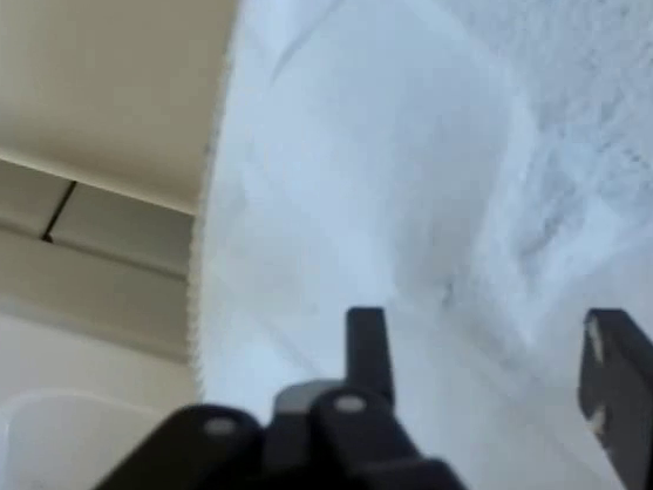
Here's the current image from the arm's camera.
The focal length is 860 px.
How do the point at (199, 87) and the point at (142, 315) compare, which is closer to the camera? Going with the point at (199, 87).
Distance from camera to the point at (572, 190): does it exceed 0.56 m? no
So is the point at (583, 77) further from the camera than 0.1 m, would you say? yes
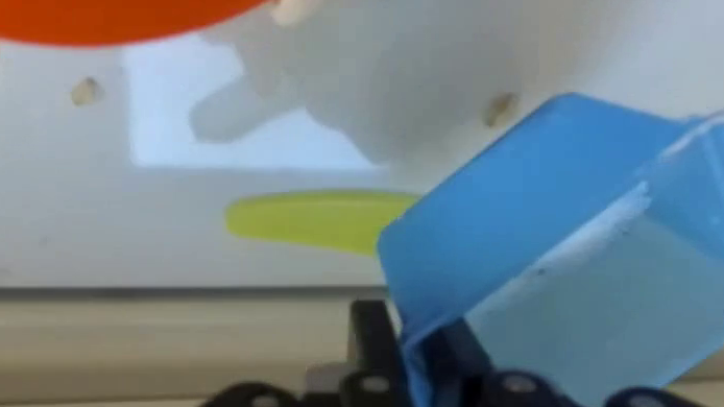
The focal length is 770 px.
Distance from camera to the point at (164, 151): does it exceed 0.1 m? yes
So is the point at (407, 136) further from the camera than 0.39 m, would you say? no
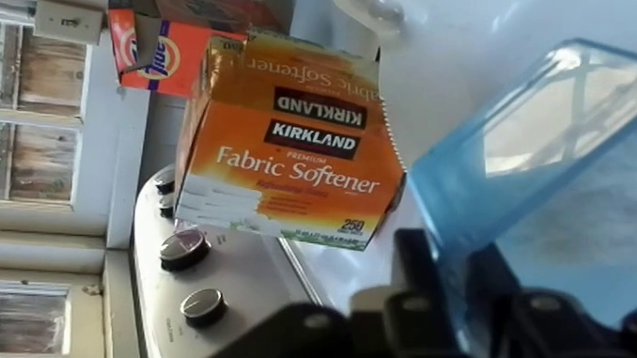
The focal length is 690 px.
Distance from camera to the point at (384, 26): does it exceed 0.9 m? no
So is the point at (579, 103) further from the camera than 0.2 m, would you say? no
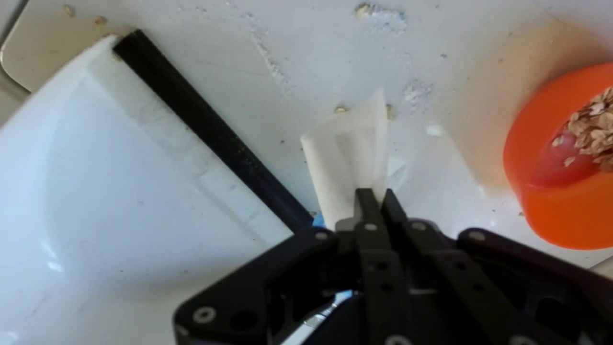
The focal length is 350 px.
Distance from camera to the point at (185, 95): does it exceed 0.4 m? no
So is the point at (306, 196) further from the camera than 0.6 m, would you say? no
